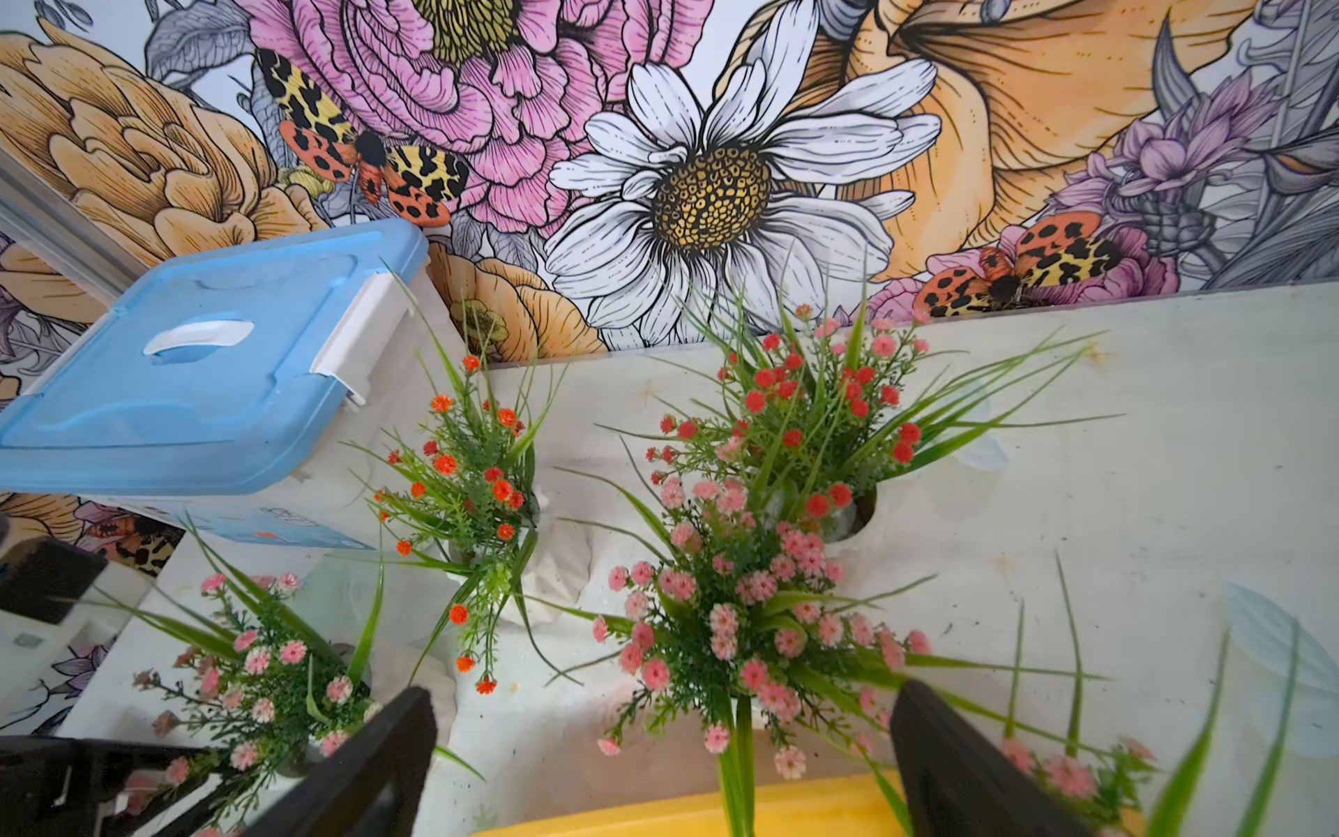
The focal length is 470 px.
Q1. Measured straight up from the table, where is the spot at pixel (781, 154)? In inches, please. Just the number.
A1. 6.2

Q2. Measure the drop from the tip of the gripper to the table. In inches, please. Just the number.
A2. 9.6

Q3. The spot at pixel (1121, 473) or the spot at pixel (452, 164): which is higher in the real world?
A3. spot at pixel (452, 164)

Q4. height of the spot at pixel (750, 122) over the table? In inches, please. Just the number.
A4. 7.2

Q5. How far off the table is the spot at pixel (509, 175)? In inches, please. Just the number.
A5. 7.1

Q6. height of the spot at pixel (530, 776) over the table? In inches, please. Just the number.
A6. 0.0

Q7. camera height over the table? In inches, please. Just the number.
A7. 13.8

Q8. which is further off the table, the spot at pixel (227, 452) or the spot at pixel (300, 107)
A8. spot at pixel (300, 107)

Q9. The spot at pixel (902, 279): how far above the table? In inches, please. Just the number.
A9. 1.4

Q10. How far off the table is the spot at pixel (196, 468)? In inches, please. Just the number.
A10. 6.9

